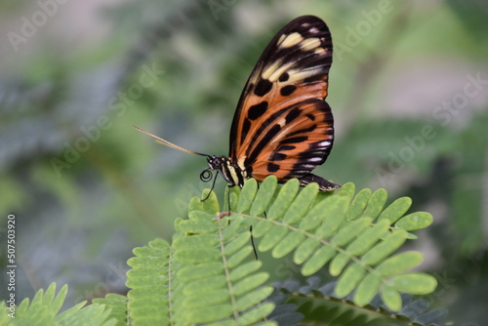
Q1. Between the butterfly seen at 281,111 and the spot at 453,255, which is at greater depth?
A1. The spot at 453,255.

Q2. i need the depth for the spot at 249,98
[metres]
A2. 0.189 m.

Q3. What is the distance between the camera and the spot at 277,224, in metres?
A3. 0.157 m.

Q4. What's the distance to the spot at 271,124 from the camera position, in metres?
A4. 0.191 m.

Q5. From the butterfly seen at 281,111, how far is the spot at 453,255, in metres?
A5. 0.092 m.

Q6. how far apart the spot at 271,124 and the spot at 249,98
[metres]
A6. 0.008 m.

